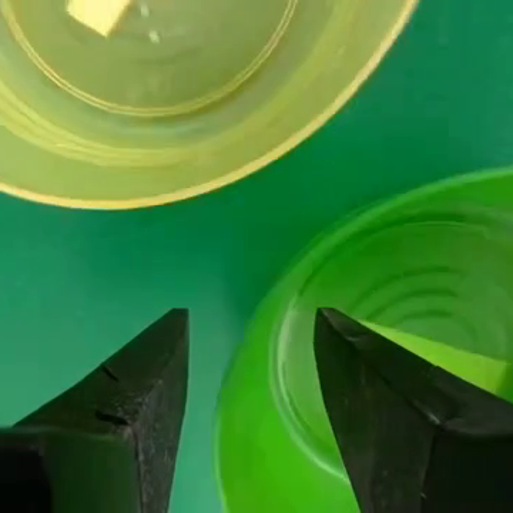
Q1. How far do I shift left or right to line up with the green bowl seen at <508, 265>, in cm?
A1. 6.9 centimeters right.

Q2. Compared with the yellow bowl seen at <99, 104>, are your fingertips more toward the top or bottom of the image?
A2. Bottom.

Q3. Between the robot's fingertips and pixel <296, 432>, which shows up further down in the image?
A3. Pixel <296, 432>.

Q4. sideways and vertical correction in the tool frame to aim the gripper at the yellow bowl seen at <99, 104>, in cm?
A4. 4.4 centimeters left, 5.0 centimeters up.

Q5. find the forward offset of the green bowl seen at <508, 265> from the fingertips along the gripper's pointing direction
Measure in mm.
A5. Approximately 23 millimeters.

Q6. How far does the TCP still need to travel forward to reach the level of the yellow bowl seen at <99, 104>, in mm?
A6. Approximately 39 millimeters.

